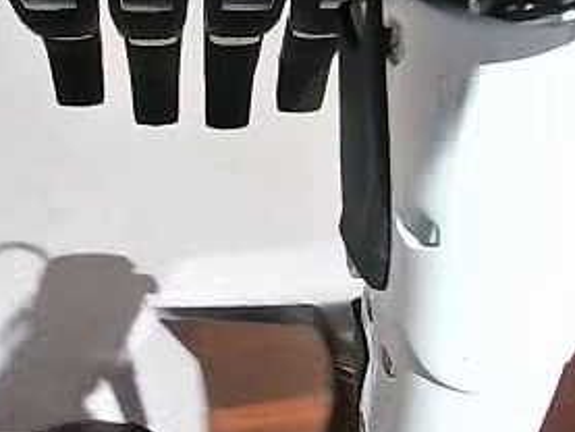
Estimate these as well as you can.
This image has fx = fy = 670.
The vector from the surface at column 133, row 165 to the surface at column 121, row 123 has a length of 0.05 meters.
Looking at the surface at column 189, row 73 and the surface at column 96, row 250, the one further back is the surface at column 189, row 73.
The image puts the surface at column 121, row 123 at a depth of 0.68 meters.
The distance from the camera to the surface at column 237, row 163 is 0.71 meters.
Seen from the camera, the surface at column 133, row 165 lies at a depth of 0.67 meters.
